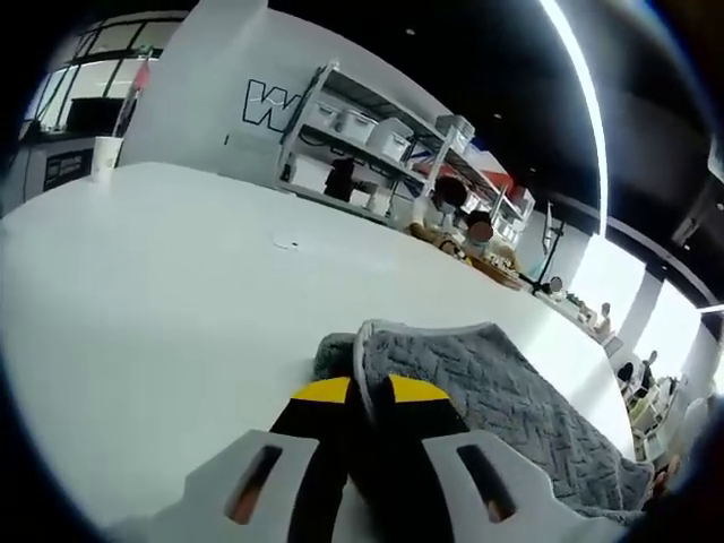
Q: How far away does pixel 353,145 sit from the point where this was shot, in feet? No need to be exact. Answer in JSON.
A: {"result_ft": 6}
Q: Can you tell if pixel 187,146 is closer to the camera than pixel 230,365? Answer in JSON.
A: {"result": false}
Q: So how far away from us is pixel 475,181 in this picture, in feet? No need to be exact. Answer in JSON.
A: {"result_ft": 11}
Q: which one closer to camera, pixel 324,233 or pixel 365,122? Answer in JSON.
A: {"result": "pixel 324,233"}
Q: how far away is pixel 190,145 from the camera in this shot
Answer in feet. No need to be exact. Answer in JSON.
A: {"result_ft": 5}
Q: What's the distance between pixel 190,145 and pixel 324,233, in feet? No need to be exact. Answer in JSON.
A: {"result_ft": 7}
